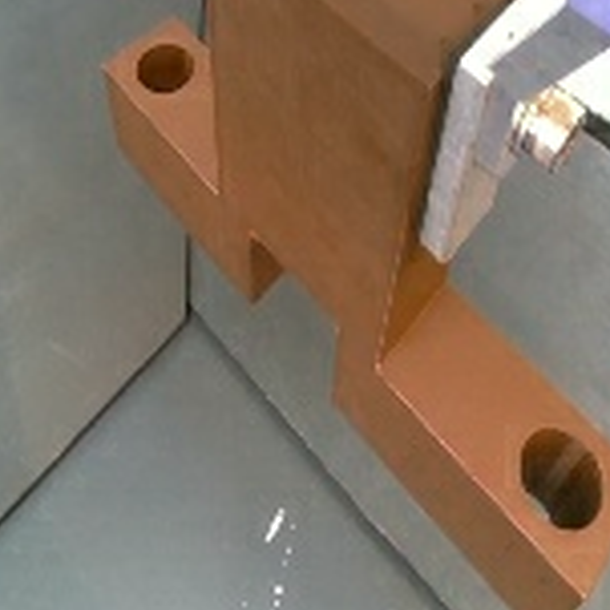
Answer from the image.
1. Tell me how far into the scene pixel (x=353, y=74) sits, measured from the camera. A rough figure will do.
12 cm, roughly.
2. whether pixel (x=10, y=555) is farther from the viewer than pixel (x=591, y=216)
yes
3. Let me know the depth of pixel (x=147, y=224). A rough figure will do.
Maybe 41 cm.
